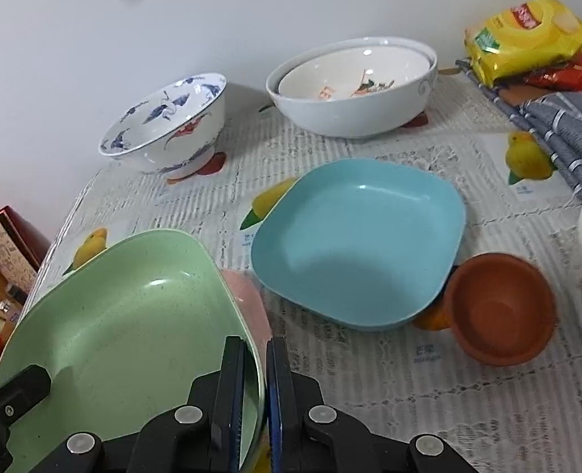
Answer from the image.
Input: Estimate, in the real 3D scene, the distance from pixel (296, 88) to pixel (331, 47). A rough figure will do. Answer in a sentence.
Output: My estimate is 9 centimetres.
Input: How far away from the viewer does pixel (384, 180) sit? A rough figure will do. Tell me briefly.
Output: Somewhere near 28 centimetres.
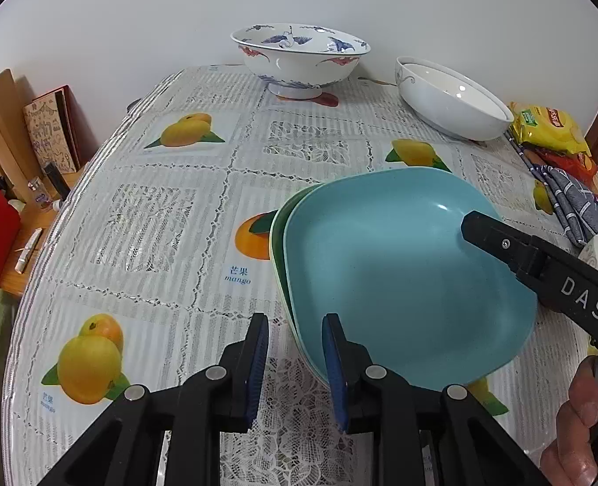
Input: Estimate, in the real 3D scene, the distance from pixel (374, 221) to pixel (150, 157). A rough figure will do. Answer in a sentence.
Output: My estimate is 21 centimetres.
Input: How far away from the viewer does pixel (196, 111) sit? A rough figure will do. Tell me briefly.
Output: Somewhere near 28 centimetres.
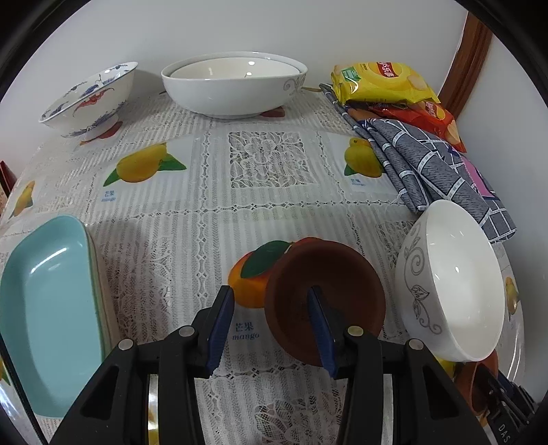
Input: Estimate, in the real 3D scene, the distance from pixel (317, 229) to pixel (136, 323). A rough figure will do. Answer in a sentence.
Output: My estimate is 15 centimetres.
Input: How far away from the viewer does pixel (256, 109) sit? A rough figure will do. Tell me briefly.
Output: Somewhere near 21 centimetres.
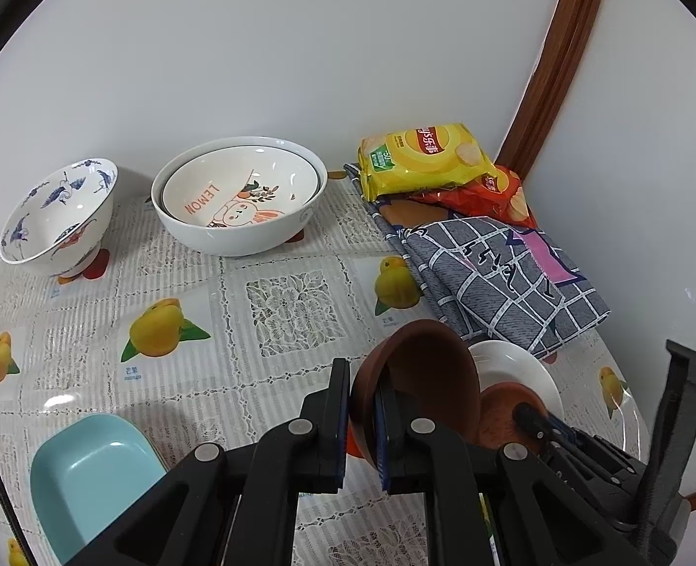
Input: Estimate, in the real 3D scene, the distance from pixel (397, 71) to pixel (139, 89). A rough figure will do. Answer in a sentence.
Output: My estimate is 35 centimetres.
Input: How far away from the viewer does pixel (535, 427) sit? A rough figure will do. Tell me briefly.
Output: Somewhere near 17 centimetres.
